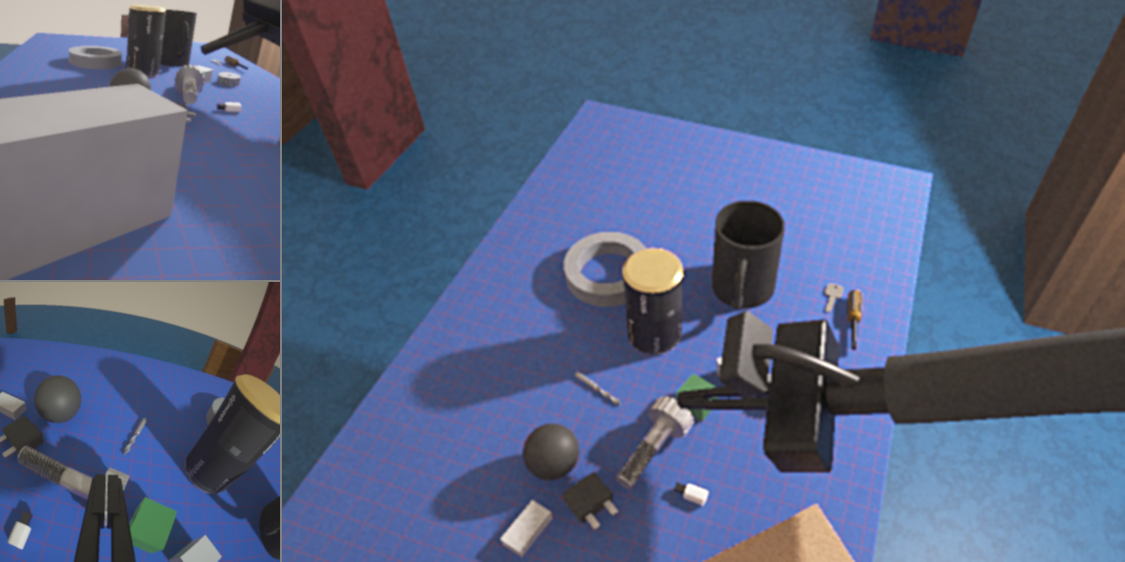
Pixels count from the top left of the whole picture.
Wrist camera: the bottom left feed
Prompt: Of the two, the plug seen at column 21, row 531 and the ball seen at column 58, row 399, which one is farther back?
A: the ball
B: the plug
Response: A: the ball

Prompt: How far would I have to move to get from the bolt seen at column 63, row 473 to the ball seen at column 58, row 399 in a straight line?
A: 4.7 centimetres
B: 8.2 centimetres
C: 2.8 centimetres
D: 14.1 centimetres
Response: B: 8.2 centimetres

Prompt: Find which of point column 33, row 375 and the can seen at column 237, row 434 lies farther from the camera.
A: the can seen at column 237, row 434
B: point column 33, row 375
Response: B: point column 33, row 375

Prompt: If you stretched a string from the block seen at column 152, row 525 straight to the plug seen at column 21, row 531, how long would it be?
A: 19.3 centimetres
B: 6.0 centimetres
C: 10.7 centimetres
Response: C: 10.7 centimetres

